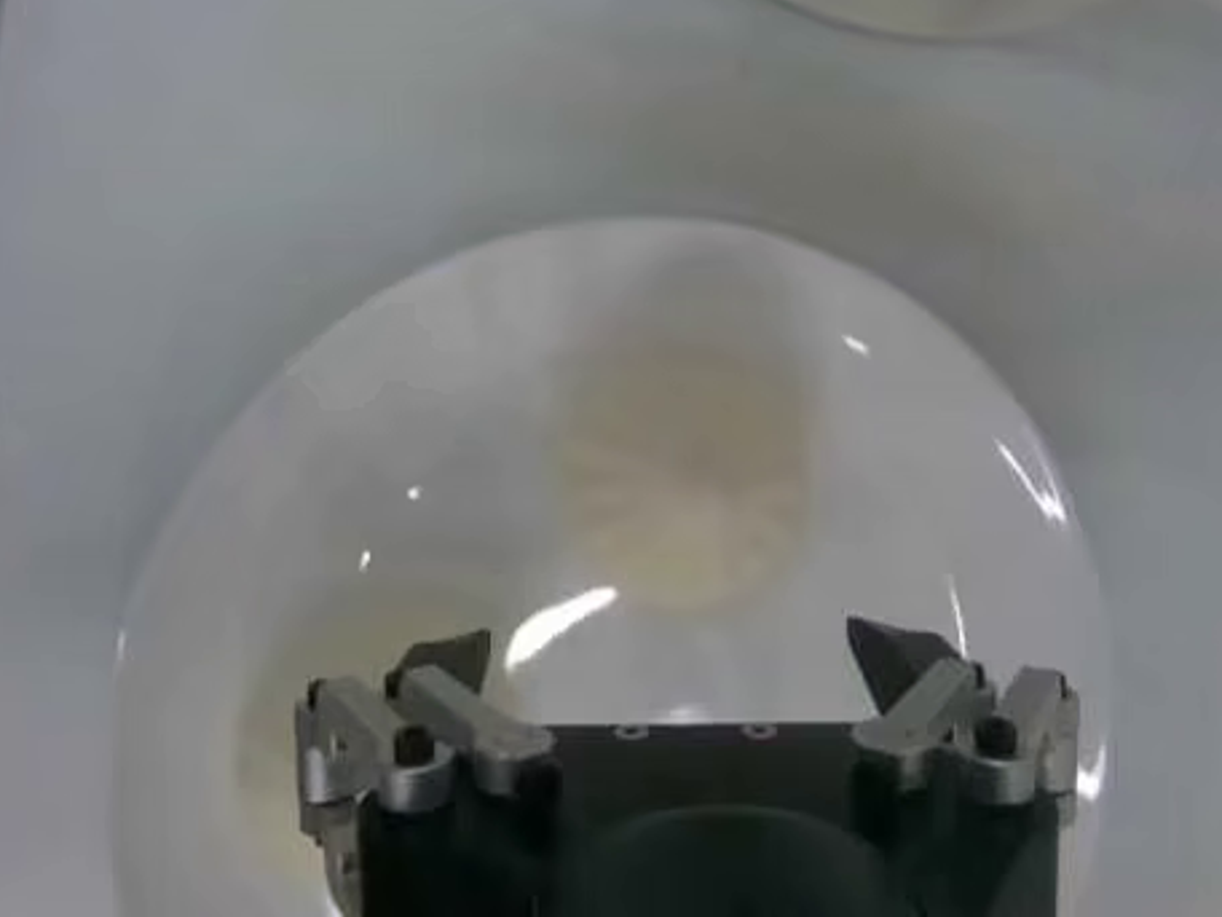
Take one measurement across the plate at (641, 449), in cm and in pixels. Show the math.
True size ≈ 29.2 cm
Edge pixels: (141, 578), (1084, 546)
Apparent size = √((1084 - 141)² + (578 - 546)²) = 944 px
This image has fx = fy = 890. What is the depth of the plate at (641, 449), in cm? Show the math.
Distance = focal length · true size / apparent size = 890 · 29.2 / 944 = 27.5 cm
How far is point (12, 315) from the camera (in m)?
0.247
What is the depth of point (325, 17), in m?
0.263
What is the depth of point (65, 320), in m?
0.250
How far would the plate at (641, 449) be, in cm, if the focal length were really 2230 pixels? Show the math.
Distance = focal length · true size / apparent size = 2230 · 29.2 / 944 = 69.0 cm
